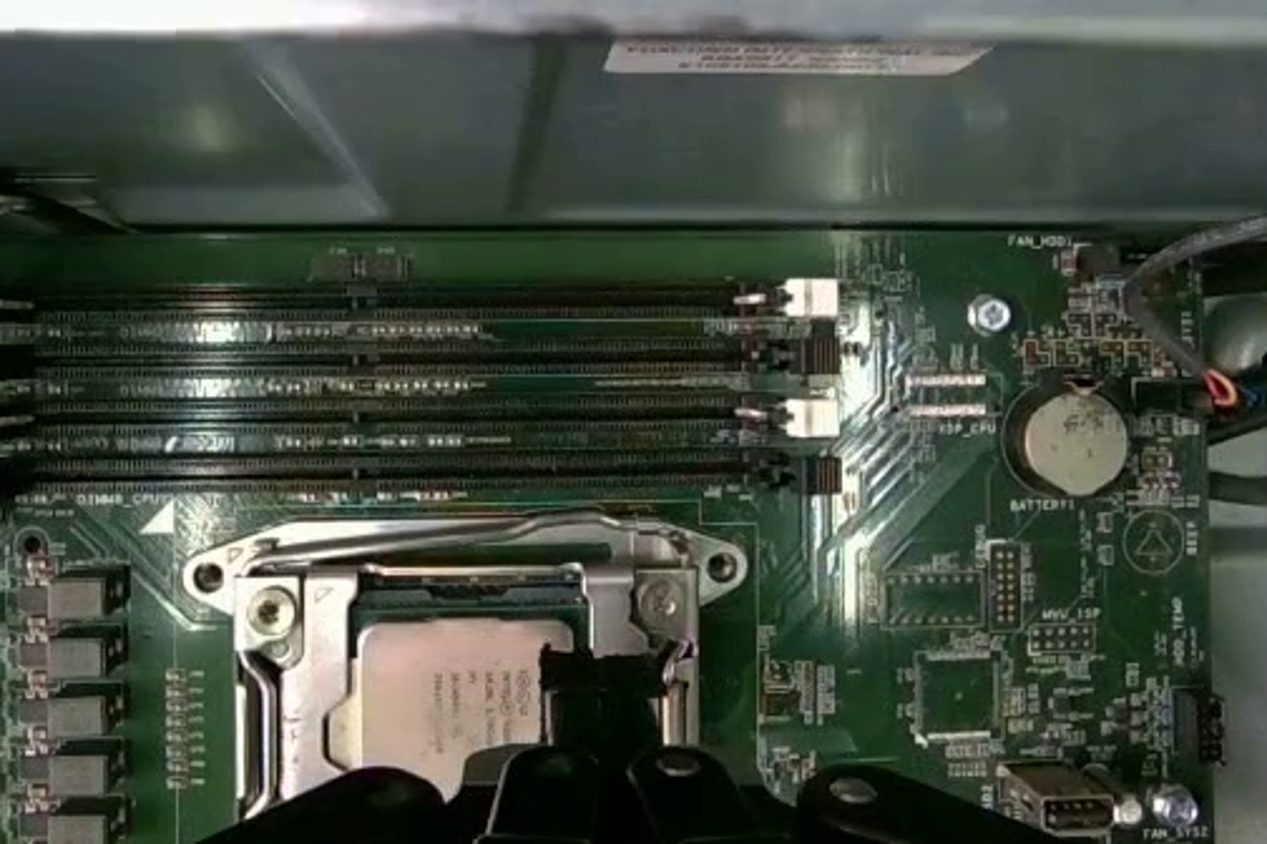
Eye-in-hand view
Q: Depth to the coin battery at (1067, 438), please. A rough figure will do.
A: Somewhere near 18 cm.
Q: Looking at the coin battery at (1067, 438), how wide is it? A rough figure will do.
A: About 2 cm.
